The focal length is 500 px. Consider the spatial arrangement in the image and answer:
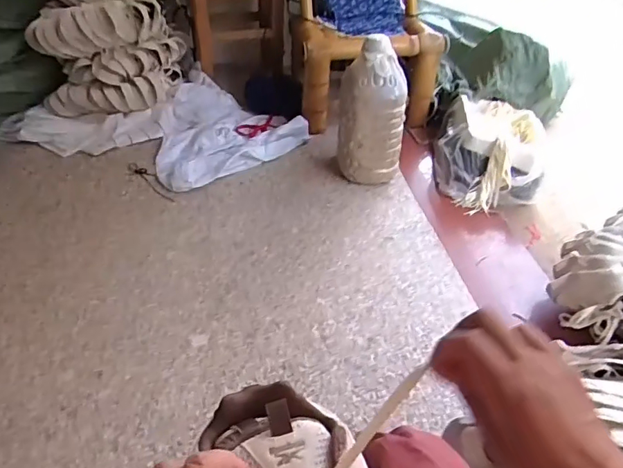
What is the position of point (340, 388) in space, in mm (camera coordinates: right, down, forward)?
(58, 305, 981)

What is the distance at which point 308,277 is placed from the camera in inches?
47.82

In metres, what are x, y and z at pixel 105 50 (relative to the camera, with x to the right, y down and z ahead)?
(-0.678, -0.605, 1.639)

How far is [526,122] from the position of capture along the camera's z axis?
1.656 m

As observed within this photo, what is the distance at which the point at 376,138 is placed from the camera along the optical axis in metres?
1.428

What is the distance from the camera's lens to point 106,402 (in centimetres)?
93.1

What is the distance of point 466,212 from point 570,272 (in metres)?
0.415

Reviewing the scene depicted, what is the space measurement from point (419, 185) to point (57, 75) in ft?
4.217

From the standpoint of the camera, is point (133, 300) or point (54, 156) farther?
point (54, 156)

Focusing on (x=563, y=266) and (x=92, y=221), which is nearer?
(x=563, y=266)

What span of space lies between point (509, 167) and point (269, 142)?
752 millimetres

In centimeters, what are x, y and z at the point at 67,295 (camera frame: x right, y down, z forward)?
(-54.6, 13.9, 111.5)

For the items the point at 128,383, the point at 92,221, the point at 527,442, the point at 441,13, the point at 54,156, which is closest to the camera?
the point at 527,442

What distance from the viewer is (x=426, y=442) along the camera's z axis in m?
0.443

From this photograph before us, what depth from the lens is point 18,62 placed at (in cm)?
162.6

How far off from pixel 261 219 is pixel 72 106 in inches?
32.79

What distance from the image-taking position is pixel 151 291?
3.739 feet

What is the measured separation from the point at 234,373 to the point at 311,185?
0.691 metres

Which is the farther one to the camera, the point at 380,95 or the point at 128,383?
the point at 380,95

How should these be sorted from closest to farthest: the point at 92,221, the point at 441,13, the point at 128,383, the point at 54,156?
the point at 128,383 → the point at 92,221 → the point at 54,156 → the point at 441,13

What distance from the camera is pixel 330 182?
152.1cm

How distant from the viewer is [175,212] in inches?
54.05

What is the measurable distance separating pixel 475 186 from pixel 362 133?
0.381 m
